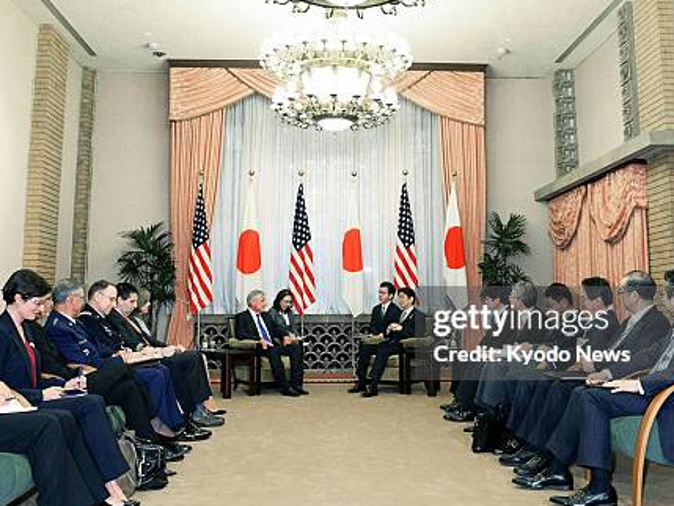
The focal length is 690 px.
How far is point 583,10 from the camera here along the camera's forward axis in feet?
29.6

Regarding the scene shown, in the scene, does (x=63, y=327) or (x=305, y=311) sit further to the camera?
(x=305, y=311)

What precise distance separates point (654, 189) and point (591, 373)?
3.95 meters

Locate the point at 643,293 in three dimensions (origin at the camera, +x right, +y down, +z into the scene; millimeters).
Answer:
(2163, 281, 4919)

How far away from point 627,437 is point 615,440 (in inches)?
2.9

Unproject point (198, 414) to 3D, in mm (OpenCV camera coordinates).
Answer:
(-1356, 1576, 6815)

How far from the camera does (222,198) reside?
35.8 ft

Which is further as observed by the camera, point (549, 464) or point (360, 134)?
point (360, 134)

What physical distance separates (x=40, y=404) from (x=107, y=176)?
7862mm

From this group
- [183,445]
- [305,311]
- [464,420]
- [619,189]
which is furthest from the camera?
[305,311]

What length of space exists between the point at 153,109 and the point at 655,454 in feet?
30.7

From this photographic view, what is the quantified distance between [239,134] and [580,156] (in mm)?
5470

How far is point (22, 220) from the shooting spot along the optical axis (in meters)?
8.99

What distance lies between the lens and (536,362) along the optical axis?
222 inches

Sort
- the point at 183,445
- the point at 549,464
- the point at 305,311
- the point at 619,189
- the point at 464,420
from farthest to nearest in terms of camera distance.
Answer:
the point at 305,311 → the point at 619,189 → the point at 464,420 → the point at 183,445 → the point at 549,464

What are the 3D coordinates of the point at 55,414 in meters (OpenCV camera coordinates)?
(-1.35, 0.77, 3.33)

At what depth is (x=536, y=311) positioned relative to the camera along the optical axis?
663 cm

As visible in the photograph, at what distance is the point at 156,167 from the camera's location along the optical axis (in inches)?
437

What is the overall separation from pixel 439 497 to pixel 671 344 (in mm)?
1665

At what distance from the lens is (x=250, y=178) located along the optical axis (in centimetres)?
1096

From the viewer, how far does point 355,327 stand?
10.9 m

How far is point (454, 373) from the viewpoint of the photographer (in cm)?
886

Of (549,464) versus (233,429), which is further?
(233,429)
